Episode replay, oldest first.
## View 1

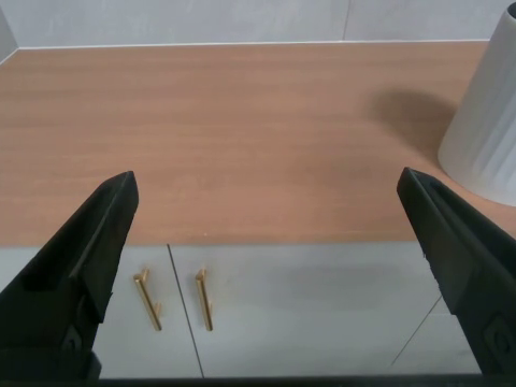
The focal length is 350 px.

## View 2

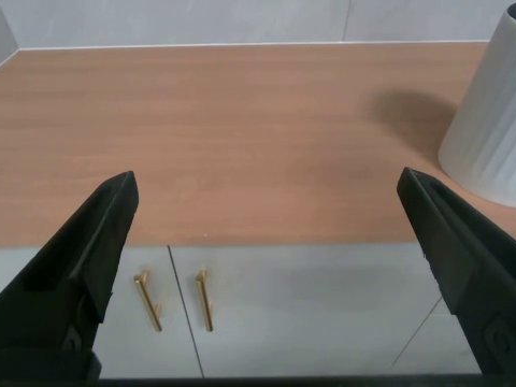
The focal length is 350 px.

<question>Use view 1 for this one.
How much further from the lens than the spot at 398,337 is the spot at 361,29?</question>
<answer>~18.5 cm</answer>
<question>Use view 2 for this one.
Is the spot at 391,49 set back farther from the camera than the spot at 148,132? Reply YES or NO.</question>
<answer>YES</answer>
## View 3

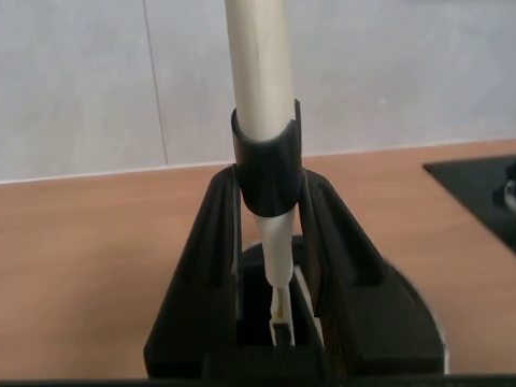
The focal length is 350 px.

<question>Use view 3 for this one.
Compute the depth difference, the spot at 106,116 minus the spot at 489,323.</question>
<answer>~18.0 cm</answer>
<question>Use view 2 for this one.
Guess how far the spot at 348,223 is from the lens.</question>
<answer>~42.0 cm</answer>
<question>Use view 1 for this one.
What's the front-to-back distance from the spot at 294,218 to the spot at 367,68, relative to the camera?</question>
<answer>~34.8 cm</answer>
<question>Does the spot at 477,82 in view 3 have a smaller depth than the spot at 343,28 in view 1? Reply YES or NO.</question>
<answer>YES</answer>
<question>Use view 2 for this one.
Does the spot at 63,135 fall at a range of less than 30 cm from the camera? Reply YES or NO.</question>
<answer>NO</answer>
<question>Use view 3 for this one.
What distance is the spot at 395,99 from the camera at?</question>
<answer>~74.4 cm</answer>
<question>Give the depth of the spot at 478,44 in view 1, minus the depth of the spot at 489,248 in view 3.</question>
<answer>35.6 cm</answer>
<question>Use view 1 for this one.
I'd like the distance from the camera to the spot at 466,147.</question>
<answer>~45.3 cm</answer>
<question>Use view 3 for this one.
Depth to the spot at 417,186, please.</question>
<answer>~66.4 cm</answer>
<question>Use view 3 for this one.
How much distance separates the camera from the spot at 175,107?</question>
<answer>~64.7 cm</answer>
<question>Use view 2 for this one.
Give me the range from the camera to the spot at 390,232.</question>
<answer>~41.0 cm</answer>
